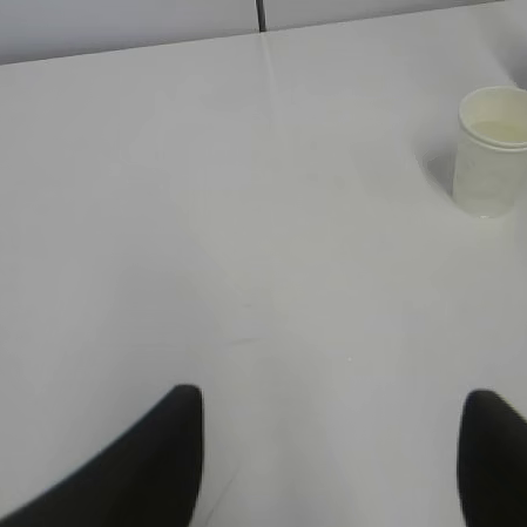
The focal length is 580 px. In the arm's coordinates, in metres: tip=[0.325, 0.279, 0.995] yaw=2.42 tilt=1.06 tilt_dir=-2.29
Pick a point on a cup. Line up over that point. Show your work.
Cup: pixel (501, 151)
Spot straight below the gripper: below the picture
Offset right in the picture ≈ 0.123 m
Offset up in the picture ≈ 0.281 m
Picture right, in the arm's axes = (cos(yaw), sin(yaw)) = (cos(2.42), sin(2.42)) = (-0.751, 0.661)
Picture up, in the arm's axes = (-sin(yaw), cos(yaw)) = (-0.661, -0.751)
Move = offset right × picture right + offset up × picture up = 0.123 × (-0.751, 0.661) + 0.281 × (-0.661, -0.751) = (-0.278, -0.130) m
New position = tip + move = (0.325, 0.279) + (-0.278, -0.130) = (0.047, 0.149) m
Distance to move = √((-0.278)² + (-0.130)²) = 0.307 m
Already lined up (within 0.02 m)? 0.307 ≥ 0.02, so no
